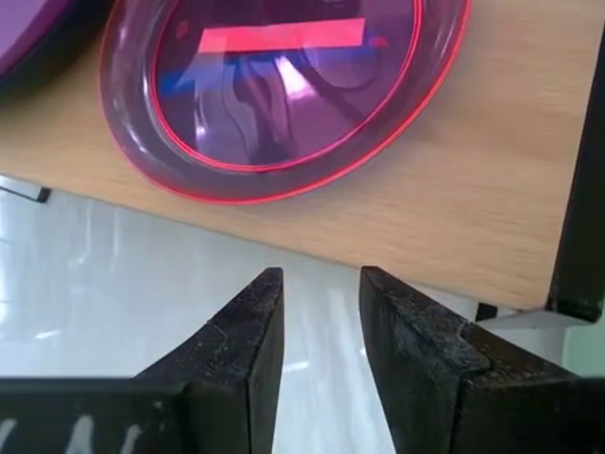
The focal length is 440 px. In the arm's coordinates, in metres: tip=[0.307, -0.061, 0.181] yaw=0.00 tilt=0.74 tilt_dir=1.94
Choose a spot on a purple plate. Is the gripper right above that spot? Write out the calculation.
Purple plate: at (274, 68)
Where the gripper would land: (352, 310)
Error right in the picture ≈ -0.024 m
Error up in the picture ≈ 0.096 m
Picture right, in the arm's axes = (cos(yaw), sin(yaw)) = (cos(0.00), sin(0.00)) = (1.000, 0.000)
Picture up, in the arm's axes = (-sin(yaw), cos(yaw)) = (0.000, 1.000)
Move = error right × picture right + error up × picture up = -0.024 × (1.000, 0.000) + 0.096 × (0.000, 1.000) = (-0.024, 0.096) m
Goal = tip + move = (0.307, -0.061) + (-0.024, 0.096) = (0.283, 0.035) m
Length of the move = √((-0.024)² + 0.096²) = 0.099 m
Lined up (within 0.02 m)? 0.099 ≥ 0.02, so no
